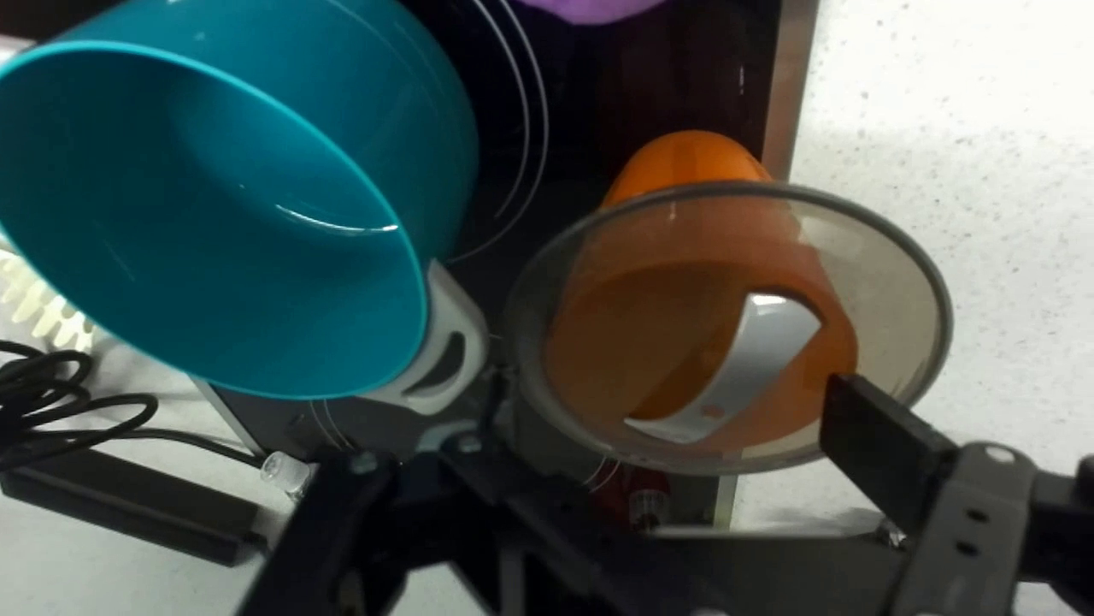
Q: Suppose the lid was accidentally set down in the pale arched handle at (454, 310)'s spot. To return it, should it go left or right in this view?
A: Right
Q: Measuring horizontal pixel position from the image's left edge, is the pale arched handle nearer to that edge than the lid?
A: Yes
